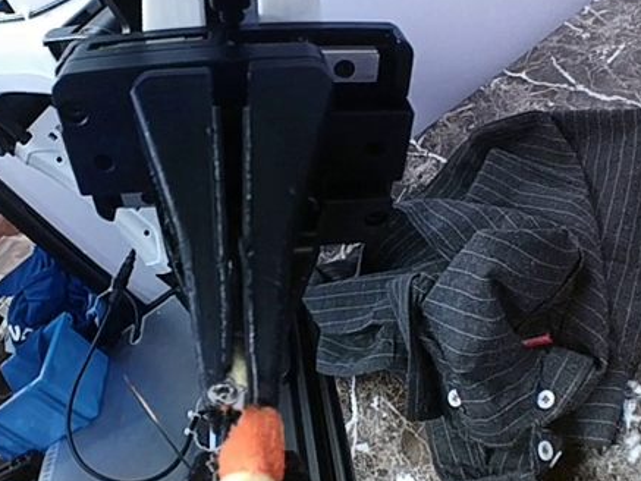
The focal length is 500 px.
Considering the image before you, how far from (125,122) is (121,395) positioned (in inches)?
25.64

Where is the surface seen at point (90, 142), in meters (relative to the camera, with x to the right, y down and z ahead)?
(-0.064, -0.027, 0.127)

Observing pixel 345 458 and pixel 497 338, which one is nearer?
pixel 497 338

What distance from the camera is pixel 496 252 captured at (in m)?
0.266

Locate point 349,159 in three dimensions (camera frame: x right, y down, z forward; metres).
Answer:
(0.009, -0.024, 0.148)

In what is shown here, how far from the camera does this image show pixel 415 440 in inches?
14.49

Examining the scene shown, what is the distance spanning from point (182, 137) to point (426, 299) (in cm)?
25.6

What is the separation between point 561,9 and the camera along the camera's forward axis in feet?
2.033

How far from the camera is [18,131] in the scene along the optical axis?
38.3 cm

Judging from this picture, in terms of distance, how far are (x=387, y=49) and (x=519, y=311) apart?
8.21 inches

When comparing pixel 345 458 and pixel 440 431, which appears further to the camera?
pixel 345 458

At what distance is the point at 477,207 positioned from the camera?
37.8 centimetres

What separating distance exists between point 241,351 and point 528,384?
0.256 metres

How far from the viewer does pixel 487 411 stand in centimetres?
28.1

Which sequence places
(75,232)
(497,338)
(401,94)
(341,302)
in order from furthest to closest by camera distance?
(75,232), (341,302), (497,338), (401,94)

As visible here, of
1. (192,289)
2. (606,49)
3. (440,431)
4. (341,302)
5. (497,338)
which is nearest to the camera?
(192,289)

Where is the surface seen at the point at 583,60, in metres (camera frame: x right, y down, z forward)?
(0.324, -0.209, 0.528)

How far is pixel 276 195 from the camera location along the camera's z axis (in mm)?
100

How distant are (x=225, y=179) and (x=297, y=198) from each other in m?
0.016

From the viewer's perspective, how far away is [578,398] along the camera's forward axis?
0.904 feet

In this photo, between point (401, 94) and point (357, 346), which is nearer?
point (401, 94)

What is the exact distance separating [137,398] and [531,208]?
551mm

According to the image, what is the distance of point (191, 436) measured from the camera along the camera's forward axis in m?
0.518
